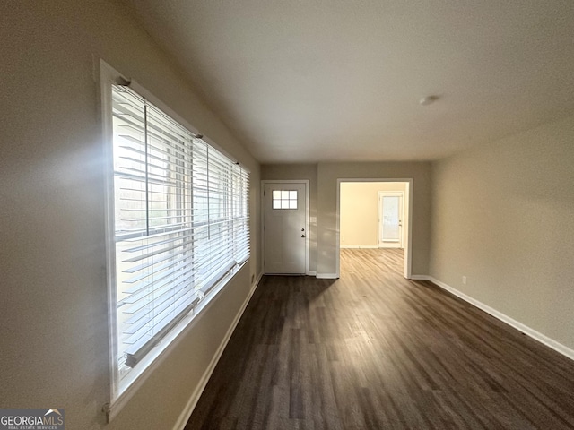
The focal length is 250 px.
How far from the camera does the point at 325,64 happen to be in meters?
1.50

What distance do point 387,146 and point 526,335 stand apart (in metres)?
2.72

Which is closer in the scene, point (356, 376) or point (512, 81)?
point (512, 81)

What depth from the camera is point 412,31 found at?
48.4 inches

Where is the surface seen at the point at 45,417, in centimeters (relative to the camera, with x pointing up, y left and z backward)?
(-61, 73, -74)

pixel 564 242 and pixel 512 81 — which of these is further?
pixel 564 242

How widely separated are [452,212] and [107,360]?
4663mm

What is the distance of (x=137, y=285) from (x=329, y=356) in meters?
1.88

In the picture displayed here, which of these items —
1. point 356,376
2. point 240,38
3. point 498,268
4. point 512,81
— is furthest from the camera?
point 498,268

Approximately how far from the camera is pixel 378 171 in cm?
475

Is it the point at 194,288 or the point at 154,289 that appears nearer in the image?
the point at 154,289

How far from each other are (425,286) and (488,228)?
5.15 ft

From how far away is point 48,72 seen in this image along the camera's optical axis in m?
0.75

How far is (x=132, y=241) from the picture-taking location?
44.9 inches

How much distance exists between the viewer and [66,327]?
80 cm

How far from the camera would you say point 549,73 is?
1596mm

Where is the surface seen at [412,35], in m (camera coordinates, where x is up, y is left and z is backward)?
(0.92, -0.64, -1.25)

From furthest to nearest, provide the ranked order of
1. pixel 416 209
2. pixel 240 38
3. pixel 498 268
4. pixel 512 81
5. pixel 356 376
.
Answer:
pixel 416 209 > pixel 498 268 > pixel 356 376 > pixel 512 81 > pixel 240 38

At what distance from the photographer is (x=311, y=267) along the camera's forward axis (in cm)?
511

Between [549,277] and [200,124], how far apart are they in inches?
145

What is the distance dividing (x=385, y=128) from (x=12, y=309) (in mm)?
2968

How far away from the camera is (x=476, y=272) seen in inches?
139

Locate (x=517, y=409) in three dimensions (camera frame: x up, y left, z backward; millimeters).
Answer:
(-1370, -1621, -1725)
